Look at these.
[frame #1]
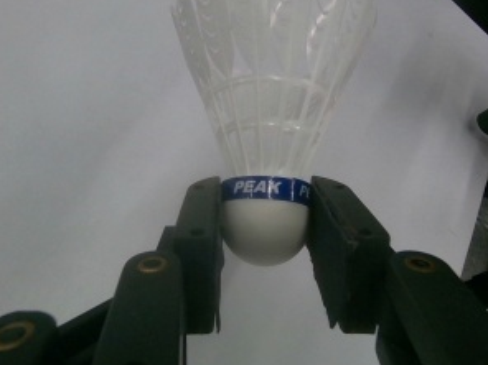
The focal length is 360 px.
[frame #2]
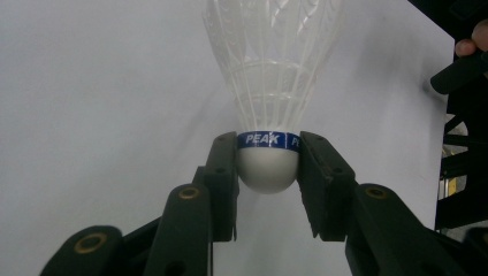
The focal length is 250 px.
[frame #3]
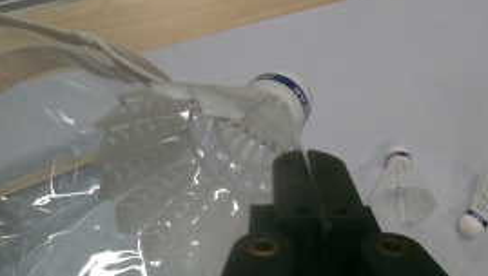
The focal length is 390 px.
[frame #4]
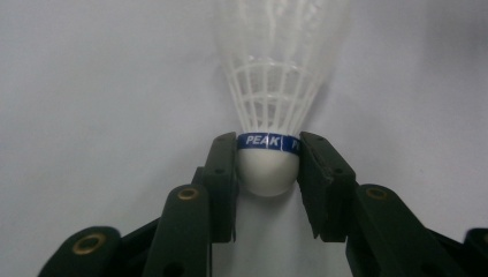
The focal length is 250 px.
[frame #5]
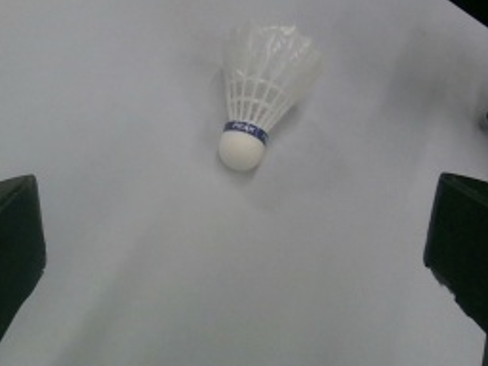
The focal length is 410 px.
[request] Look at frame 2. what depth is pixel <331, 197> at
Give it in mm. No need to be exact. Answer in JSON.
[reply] {"estimate_mm": 73}
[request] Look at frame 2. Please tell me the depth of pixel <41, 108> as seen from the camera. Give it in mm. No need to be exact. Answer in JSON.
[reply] {"estimate_mm": 131}
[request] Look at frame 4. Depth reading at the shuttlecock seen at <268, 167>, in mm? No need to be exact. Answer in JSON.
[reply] {"estimate_mm": 82}
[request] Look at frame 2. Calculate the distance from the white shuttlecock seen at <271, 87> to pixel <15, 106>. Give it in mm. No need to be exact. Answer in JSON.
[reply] {"estimate_mm": 132}
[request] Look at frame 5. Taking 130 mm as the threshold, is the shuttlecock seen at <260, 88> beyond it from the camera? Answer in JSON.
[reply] {"estimate": true}
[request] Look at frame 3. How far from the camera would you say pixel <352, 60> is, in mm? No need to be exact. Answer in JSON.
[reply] {"estimate_mm": 479}
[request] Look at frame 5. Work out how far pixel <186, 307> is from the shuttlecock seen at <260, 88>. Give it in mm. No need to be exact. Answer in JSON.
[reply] {"estimate_mm": 122}
